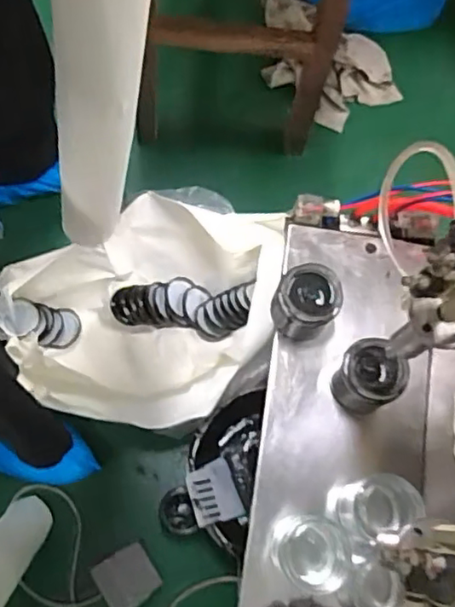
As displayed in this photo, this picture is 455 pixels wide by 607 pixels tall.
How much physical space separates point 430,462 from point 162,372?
16.74 inches

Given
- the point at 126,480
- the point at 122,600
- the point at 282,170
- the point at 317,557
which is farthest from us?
the point at 282,170

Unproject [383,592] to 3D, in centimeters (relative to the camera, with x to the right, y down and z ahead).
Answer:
(15.1, 28.1, 57.9)

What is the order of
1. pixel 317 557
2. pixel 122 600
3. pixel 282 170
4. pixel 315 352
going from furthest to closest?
pixel 282 170 → pixel 122 600 → pixel 315 352 → pixel 317 557

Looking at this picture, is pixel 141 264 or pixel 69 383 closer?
pixel 69 383

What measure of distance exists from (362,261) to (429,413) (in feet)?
0.609

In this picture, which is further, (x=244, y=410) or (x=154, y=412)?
(x=244, y=410)

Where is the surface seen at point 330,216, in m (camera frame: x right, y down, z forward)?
(0.118, -0.099, 0.720)

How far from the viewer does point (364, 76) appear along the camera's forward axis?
1.160 m

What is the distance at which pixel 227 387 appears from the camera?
854 millimetres

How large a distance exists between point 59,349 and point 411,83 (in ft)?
2.734

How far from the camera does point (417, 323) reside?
436mm

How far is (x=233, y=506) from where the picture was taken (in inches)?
34.24

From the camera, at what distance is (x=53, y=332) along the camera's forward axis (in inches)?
36.92

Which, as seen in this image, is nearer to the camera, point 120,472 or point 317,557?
point 317,557

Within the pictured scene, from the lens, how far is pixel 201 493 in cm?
82.7

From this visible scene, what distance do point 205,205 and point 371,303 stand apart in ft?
1.186

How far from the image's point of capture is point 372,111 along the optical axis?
3.803ft

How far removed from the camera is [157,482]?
90.1 centimetres

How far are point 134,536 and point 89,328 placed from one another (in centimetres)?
33.4

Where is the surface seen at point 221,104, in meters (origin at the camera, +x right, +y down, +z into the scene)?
(-0.013, -0.347, 1.091)

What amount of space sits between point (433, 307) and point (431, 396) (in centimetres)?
23.5

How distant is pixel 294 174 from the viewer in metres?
1.110
